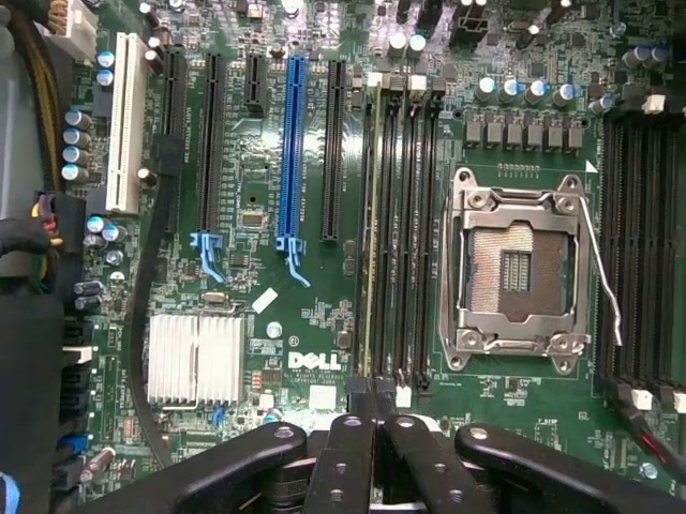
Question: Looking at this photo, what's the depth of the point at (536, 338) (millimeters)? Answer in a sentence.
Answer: The point at (536, 338) is at a depth of 210 mm.

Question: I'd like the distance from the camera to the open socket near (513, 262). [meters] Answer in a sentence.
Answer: The open socket near (513, 262) is at a depth of 0.214 m.

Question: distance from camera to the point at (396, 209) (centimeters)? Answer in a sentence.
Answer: The point at (396, 209) appears at a camera distance of 21.3 cm.

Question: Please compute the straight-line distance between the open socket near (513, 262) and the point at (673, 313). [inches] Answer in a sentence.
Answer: The straight-line distance between the open socket near (513, 262) and the point at (673, 313) is 3.5 in.

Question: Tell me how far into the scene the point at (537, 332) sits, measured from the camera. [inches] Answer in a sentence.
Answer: Measured from the camera, the point at (537, 332) is 8.3 in away.

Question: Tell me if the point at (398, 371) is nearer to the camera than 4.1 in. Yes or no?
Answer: no

